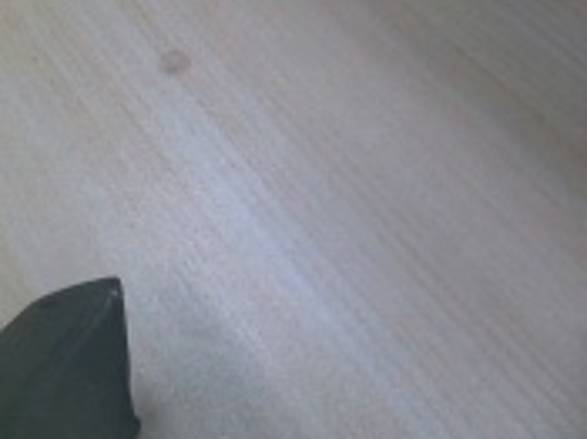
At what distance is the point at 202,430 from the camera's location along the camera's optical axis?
0.104 m

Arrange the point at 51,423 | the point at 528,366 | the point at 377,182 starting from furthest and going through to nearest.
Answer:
1. the point at 377,182
2. the point at 528,366
3. the point at 51,423

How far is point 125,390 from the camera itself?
95 mm

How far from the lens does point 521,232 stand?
0.386 feet

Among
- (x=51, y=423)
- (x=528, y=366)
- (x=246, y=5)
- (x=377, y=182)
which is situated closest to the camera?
(x=51, y=423)

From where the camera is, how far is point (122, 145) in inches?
5.26

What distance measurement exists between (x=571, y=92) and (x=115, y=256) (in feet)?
0.283

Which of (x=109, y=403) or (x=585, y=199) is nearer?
(x=109, y=403)

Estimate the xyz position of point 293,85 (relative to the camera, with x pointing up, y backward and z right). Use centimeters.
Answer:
(2.5, -13.9, 0.0)

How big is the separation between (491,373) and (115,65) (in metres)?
0.091

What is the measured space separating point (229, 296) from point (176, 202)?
21mm

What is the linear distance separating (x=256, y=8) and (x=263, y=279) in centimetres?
6.3

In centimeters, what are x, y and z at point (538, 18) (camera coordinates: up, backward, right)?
(3.9, -14.4, 4.8)

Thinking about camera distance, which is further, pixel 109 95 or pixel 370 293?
pixel 109 95

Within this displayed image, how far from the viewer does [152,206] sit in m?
0.126

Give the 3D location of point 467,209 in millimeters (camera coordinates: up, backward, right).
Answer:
(2, -121, 29)

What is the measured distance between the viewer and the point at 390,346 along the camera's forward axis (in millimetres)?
108

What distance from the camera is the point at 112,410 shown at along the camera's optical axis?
0.275ft

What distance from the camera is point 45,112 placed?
5.48 inches

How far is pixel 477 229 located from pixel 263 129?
0.043m

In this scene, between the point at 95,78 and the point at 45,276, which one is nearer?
the point at 45,276

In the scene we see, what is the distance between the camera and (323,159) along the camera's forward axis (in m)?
0.129
